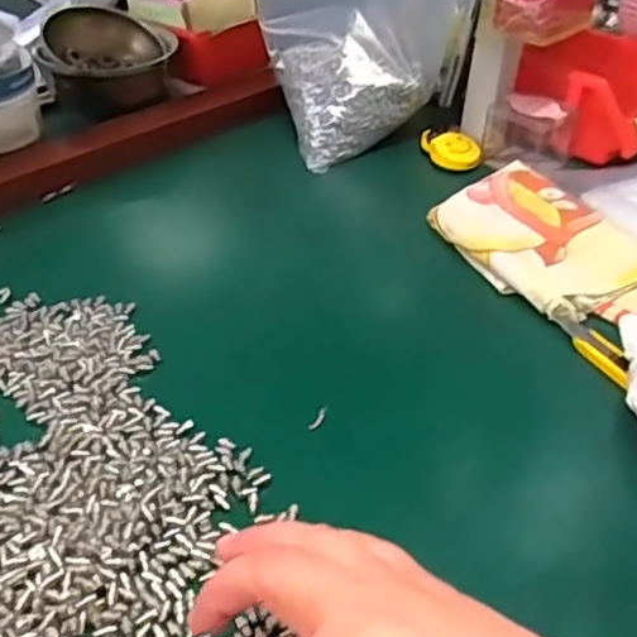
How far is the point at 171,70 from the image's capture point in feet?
2.383

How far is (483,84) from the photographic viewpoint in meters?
0.656

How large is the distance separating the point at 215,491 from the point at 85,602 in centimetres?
8.1

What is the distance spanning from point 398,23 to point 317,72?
8.0 cm

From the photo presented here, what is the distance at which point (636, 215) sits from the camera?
580mm

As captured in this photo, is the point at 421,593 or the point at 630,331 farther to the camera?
the point at 630,331

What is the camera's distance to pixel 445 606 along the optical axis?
0.265m

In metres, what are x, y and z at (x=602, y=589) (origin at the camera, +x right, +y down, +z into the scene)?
(0.145, 0.139, 0.401)

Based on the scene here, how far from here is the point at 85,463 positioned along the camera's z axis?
15.77 inches

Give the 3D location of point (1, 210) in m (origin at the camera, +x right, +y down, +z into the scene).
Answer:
(-0.238, -0.081, 0.581)

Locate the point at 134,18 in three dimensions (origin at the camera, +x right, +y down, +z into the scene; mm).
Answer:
(-173, -283, 721)

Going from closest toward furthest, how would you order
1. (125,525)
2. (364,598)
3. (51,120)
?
(364,598) → (125,525) → (51,120)

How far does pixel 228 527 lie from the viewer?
37.4 cm

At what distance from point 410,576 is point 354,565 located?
0.066 feet

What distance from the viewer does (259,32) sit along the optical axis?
69.1cm

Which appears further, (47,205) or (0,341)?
(47,205)

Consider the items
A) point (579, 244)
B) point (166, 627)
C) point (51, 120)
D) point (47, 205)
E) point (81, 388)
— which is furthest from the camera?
point (51, 120)

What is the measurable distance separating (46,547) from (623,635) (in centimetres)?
28.3

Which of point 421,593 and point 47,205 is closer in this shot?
point 421,593

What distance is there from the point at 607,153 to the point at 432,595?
0.503 m

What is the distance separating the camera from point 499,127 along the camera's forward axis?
683 mm

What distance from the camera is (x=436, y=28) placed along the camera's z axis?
0.642 m

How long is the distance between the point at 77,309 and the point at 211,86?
0.321 metres
